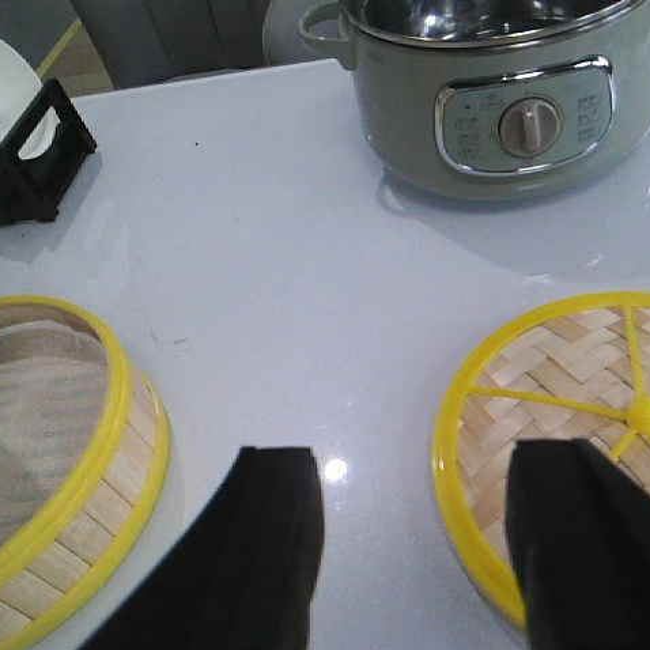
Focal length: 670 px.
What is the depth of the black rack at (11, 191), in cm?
61.3
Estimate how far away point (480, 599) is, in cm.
33.6
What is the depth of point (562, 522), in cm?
8.4
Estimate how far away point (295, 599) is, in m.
0.080
